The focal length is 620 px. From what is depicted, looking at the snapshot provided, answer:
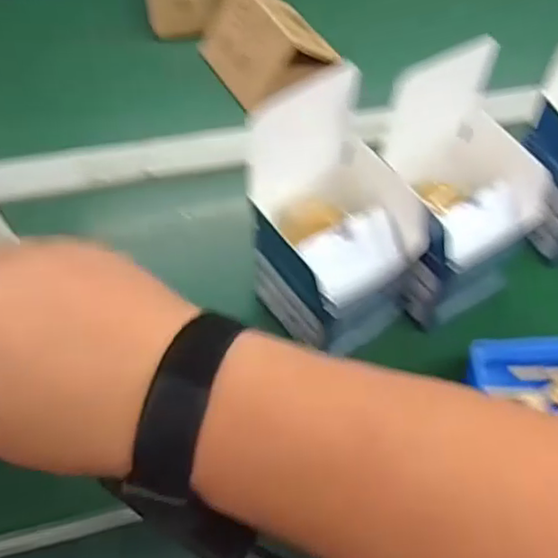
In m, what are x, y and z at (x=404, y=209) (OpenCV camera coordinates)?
(0.082, -0.045, 0.398)

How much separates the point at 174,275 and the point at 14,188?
0.163 metres

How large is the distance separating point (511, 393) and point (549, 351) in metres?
0.041

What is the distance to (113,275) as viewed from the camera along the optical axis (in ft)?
0.837

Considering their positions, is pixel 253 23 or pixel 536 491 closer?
pixel 536 491

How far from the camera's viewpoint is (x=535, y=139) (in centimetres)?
45.2

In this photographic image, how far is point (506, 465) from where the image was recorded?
218 millimetres

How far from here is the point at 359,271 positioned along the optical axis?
402 mm

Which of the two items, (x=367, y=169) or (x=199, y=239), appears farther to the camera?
(x=199, y=239)

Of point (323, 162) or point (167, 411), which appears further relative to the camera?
point (323, 162)

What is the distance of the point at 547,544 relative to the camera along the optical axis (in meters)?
0.211

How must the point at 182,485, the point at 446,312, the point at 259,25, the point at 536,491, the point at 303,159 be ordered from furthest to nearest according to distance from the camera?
the point at 259,25
the point at 446,312
the point at 303,159
the point at 182,485
the point at 536,491

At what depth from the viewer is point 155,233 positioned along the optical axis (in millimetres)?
573

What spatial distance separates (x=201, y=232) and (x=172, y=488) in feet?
1.188

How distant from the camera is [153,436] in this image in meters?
0.233

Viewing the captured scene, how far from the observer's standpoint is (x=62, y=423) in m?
0.237

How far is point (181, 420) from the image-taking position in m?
0.231

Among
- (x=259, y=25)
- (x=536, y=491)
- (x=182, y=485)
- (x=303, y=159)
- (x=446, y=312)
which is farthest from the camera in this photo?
(x=259, y=25)

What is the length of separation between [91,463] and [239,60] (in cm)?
41.7

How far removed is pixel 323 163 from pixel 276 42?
18.2 cm

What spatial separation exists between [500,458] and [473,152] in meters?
0.280

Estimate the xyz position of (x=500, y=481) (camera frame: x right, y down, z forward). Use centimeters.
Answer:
(7.5, 6.8, 21.7)

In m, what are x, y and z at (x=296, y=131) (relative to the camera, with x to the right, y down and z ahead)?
(0.011, -0.090, 0.372)
